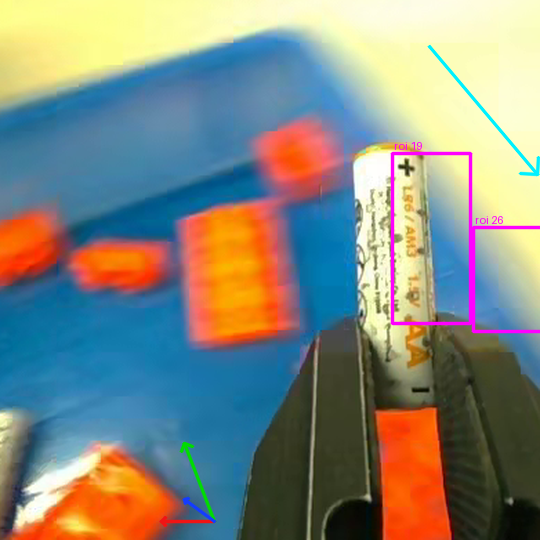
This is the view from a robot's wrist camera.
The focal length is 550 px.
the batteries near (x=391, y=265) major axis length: 5 cm
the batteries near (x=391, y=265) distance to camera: 9 cm
